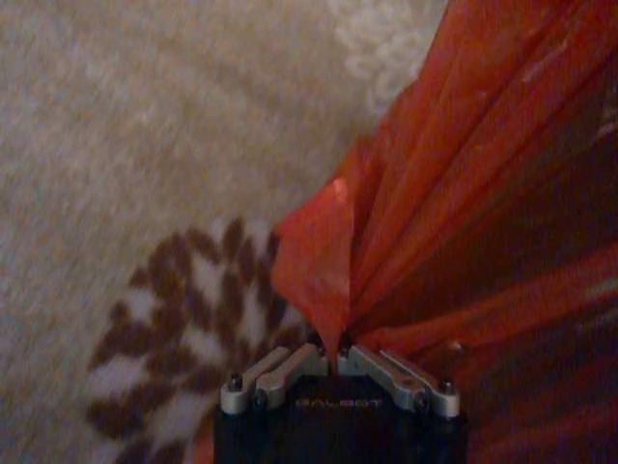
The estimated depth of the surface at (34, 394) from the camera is 0.191 meters.
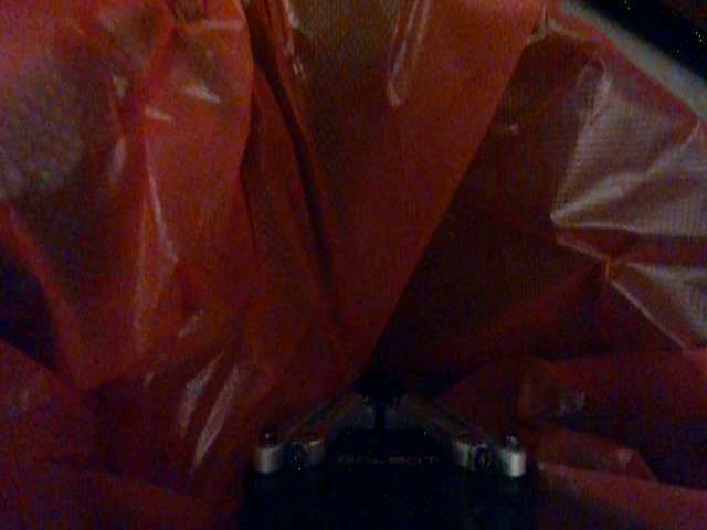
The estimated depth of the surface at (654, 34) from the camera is 0.589 meters.
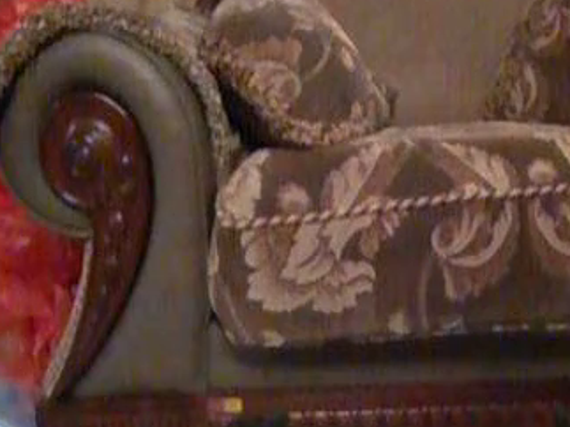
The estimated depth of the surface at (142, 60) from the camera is 0.907 meters.
